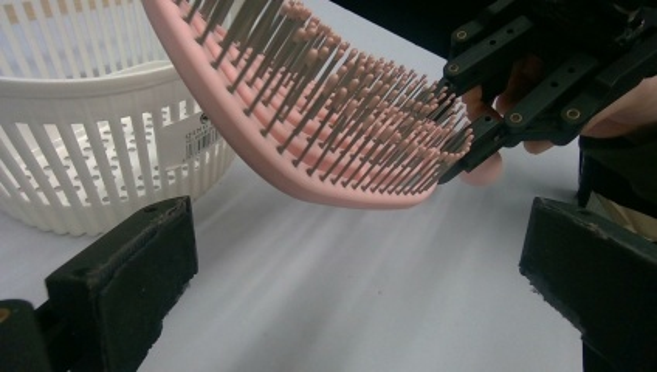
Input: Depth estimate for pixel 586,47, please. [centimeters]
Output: It's about 15.4 centimeters away.
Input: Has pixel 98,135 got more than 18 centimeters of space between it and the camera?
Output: no
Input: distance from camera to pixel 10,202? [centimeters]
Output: Roughly 15.7 centimeters from the viewpoint.
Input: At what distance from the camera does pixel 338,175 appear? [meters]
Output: 0.097 meters or so.
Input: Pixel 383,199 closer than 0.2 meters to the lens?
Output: yes
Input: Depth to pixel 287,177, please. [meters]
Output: Depth: 0.085 meters.
